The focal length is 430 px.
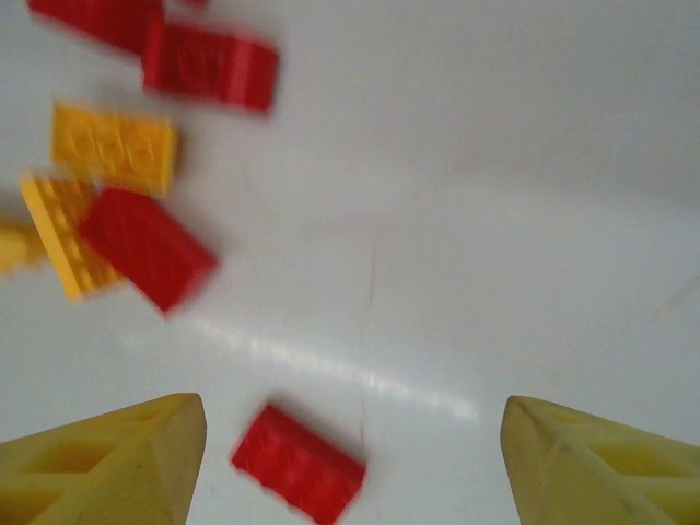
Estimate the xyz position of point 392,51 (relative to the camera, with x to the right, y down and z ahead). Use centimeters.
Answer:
(1.9, -9.2, 18.7)

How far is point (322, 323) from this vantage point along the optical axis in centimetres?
21.6

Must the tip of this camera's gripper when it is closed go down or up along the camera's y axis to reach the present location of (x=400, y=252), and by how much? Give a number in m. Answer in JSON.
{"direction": "up", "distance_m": 0.039}

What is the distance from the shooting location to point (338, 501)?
0.686ft

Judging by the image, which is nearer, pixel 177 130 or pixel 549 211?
pixel 549 211

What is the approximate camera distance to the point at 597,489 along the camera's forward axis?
0.198 ft

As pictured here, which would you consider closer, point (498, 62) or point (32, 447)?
point (32, 447)

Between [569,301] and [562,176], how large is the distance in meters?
0.06

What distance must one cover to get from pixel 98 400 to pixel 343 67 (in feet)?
0.77

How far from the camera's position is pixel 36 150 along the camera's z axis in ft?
0.77

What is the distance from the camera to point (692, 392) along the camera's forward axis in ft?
0.60

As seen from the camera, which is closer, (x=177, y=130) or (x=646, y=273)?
(x=646, y=273)

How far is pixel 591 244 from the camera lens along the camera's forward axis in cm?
18.3

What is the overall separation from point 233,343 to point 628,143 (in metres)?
0.21

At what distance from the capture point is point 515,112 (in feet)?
0.59

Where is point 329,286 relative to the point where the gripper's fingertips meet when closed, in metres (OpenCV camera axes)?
(-0.010, -0.022, 0.118)

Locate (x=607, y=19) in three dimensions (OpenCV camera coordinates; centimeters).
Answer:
(10.3, -9.6, 16.8)

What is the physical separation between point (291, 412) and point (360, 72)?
0.567ft

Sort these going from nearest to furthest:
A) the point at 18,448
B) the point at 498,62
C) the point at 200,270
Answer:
the point at 18,448 → the point at 498,62 → the point at 200,270

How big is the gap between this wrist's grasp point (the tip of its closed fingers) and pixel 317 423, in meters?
0.14

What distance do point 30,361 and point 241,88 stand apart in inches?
8.56

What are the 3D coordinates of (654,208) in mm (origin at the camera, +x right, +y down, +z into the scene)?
(127, -22, 176)

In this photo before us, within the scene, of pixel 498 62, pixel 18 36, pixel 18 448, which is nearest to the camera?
pixel 18 448

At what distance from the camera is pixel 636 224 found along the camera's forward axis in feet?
0.58

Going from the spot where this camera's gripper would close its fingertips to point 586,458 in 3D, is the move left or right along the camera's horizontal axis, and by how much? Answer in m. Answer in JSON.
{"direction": "right", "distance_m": 0.035}

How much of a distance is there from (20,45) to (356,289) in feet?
0.72

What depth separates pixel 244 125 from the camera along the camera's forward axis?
20.7 cm
